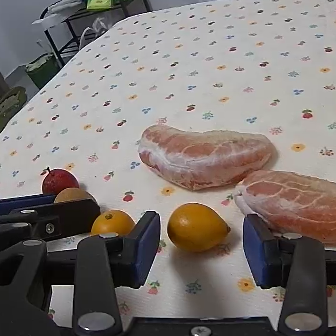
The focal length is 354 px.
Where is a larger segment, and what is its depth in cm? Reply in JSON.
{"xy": [204, 156], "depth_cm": 19.0}
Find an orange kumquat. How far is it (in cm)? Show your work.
Position in the image: (198, 227)
Edge pixels: (176, 209), (215, 248)
Span in pixels = sqrt((215 - 176)**2 + (248 - 209)**2) = 55 px
True span ~ 2.6 cm
Distance = focal length * true span / span in pixels = 354 * 2.6 / 55 = 16.7 cm
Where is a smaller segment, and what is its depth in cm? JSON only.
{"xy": [311, 206], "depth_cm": 14.5}
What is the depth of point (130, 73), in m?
0.341
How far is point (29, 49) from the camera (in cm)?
236.1
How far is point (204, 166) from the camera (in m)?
0.189
